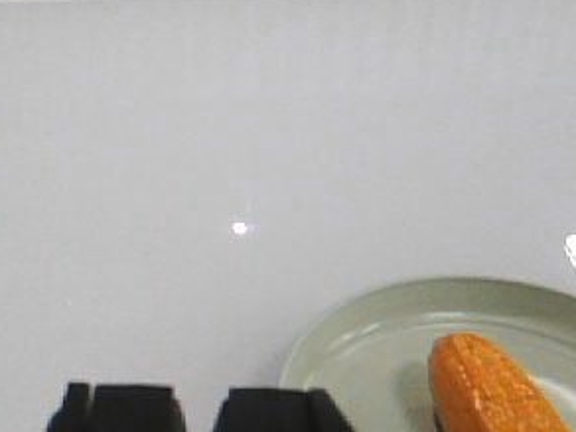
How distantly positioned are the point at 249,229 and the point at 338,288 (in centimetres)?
7.3

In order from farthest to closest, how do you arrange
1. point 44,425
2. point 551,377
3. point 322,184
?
point 322,184
point 551,377
point 44,425

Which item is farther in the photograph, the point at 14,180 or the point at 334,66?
the point at 334,66

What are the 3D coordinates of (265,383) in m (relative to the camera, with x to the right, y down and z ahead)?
(-0.011, 0.081, 0.466)

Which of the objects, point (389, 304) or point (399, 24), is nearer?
point (389, 304)

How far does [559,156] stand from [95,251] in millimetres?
314

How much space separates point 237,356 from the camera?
1.576 ft

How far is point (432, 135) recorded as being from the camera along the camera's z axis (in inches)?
26.67

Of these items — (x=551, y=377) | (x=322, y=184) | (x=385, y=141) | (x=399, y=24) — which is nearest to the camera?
(x=551, y=377)

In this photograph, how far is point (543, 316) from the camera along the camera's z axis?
49.2 centimetres

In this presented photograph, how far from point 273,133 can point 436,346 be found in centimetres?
27.1

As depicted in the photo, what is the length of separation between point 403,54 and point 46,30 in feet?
0.966

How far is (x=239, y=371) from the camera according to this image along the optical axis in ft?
1.545

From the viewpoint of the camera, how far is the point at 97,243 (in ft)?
1.821

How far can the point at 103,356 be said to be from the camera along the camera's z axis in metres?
0.476

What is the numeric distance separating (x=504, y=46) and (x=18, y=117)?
39.1 cm

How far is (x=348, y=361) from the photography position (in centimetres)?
46.0

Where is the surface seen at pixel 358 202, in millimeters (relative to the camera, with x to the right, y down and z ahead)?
(43, -8, 603)

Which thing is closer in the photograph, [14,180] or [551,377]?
[551,377]

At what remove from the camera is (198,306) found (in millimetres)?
511

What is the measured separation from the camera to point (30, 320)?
1.625ft

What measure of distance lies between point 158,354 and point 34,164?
8.03 inches

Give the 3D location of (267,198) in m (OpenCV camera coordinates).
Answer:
(-0.013, -0.011, 0.603)
